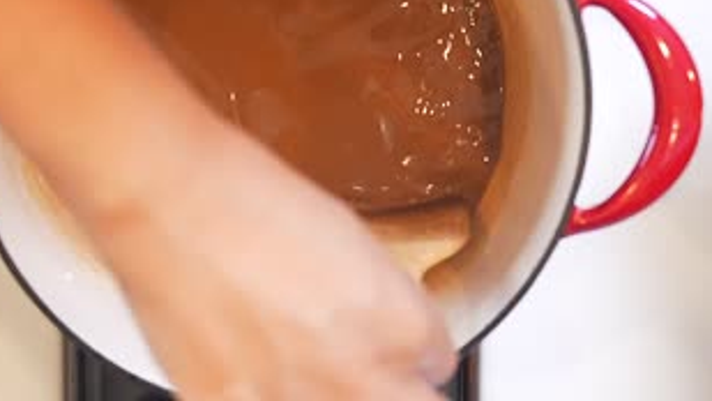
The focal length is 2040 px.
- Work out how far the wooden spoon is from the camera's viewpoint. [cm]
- 98.7 cm.
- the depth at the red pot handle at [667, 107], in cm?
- 90.6 cm.
